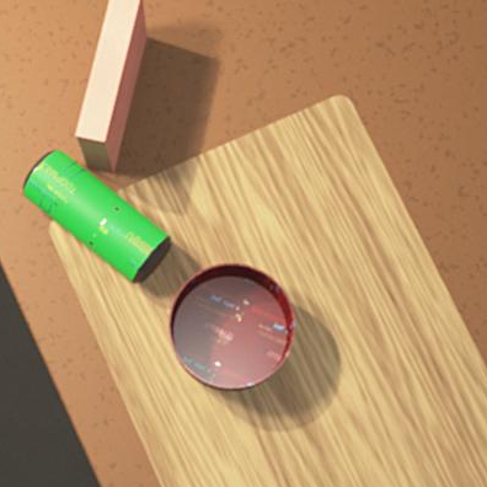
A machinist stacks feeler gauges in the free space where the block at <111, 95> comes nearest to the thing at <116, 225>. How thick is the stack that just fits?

About 0.007 m

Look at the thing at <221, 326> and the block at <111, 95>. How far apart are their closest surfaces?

About 0.129 m

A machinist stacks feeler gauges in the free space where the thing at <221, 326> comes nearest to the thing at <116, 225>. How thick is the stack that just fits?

About 0.034 m

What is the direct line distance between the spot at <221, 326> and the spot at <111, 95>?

About 0.223 m

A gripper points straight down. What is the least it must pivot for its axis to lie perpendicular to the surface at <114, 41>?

About 0 degrees

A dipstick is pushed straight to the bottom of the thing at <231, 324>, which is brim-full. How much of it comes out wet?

About 0.045 m

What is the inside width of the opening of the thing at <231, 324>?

About 0.104 m

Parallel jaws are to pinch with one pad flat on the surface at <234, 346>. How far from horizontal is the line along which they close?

About 90 degrees

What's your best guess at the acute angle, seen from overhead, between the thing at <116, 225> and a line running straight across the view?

About 38 degrees

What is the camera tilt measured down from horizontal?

About 76 degrees

